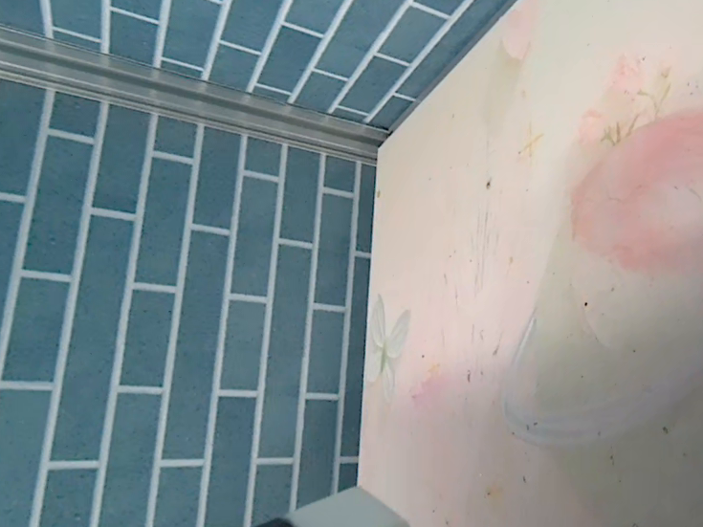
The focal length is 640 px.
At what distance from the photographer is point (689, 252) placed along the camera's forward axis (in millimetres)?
270

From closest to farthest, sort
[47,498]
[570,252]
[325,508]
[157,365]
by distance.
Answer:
[325,508]
[570,252]
[47,498]
[157,365]

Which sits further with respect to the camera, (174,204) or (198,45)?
(174,204)

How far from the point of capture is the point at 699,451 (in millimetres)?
248

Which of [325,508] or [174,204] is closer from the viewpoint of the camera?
[325,508]

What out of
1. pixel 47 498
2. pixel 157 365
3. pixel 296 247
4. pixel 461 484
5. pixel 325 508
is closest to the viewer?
pixel 325 508

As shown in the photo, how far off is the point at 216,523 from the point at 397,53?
1.506 ft

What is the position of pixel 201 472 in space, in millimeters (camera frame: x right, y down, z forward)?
(-130, 191, 711)

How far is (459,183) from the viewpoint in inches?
21.11

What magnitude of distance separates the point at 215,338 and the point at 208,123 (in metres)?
0.213

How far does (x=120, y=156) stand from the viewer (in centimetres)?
75.4

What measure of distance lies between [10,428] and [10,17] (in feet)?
1.089

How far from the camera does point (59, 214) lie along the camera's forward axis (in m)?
0.729

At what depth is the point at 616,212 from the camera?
32.8 cm

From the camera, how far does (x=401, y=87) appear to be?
2.334 ft

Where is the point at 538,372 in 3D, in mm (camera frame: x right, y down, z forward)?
(113, 63, 383)

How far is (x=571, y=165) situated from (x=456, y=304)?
0.167m

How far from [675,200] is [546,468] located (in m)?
0.167

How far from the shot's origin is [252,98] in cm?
77.8

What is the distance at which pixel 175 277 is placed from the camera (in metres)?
0.742

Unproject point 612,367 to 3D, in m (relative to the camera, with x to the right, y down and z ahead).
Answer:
(0.133, 0.052, 0.313)

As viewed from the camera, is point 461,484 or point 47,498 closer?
point 461,484

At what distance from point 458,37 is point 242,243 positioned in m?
0.313
